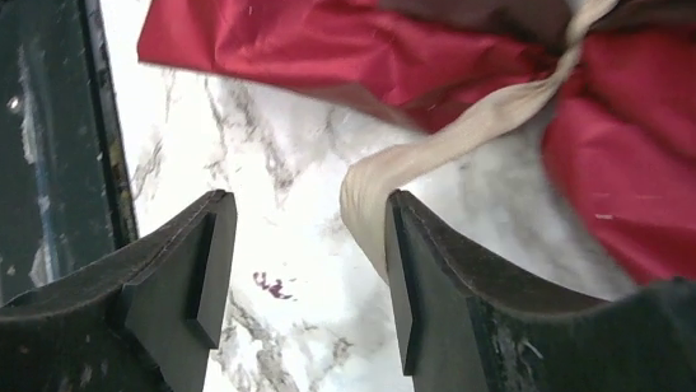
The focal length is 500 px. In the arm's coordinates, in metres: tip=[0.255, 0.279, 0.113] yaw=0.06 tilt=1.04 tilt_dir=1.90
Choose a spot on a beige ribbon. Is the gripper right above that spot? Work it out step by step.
Beige ribbon: at (499, 120)
Where the gripper would land: (405, 198)
Offset right in the picture ≈ 0.051 m
Offset up in the picture ≈ 0.027 m
Picture right, in the arm's axes = (cos(yaw), sin(yaw)) = (cos(0.06), sin(0.06)) = (0.998, 0.060)
Picture up, in the arm's axes = (-sin(yaw), cos(yaw)) = (-0.060, 0.998)
Move = offset right × picture right + offset up × picture up = 0.051 × (0.998, 0.060) + 0.027 × (-0.060, 0.998) = (0.049, 0.030) m
Goal = tip + move = (0.255, 0.279) + (0.049, 0.030) = (0.304, 0.309) m
Length of the move = √(0.049² + 0.030²) = 0.057 m
Lined up (within 0.02 m)? 0.057 ≥ 0.02, so no
